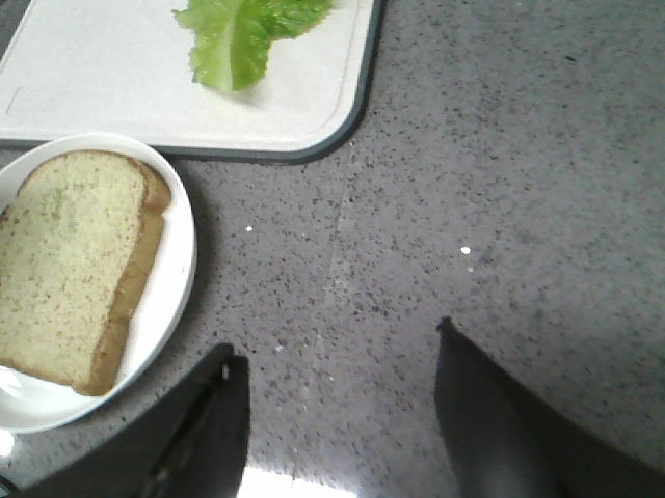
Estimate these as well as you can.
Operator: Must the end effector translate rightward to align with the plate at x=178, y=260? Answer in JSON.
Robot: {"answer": false}
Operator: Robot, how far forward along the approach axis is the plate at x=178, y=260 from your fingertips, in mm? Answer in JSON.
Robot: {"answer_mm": 177}
